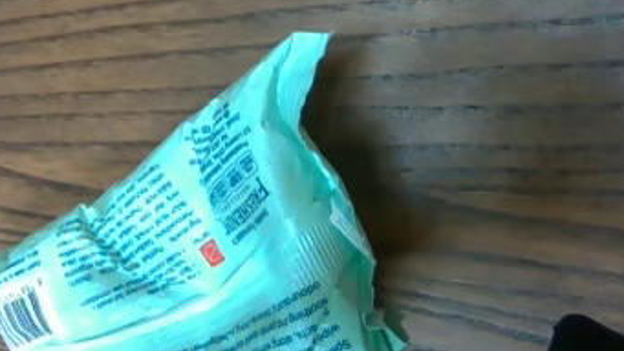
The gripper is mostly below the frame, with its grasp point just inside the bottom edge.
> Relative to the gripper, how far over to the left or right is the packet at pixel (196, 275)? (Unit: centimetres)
1.4 cm left.
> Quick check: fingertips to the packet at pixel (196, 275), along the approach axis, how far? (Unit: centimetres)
About 2.5 cm along the axis.
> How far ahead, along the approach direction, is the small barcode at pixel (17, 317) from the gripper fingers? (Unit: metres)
Looks like 0.036 m.
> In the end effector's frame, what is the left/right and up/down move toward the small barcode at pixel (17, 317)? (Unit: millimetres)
The gripper should go 58 mm left and 28 mm down.
